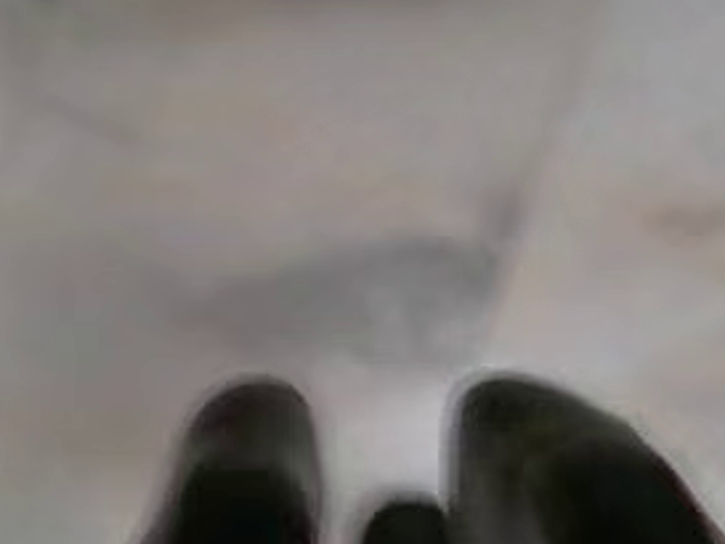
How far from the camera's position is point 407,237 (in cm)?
65.2

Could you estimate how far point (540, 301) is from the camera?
25.09 inches

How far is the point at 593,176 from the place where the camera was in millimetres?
658

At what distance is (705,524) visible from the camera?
7.1cm

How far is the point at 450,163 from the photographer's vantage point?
0.666m

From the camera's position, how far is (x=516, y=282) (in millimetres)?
640

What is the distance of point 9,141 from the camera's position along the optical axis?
28.81 inches

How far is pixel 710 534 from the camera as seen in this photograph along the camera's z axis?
7.0cm
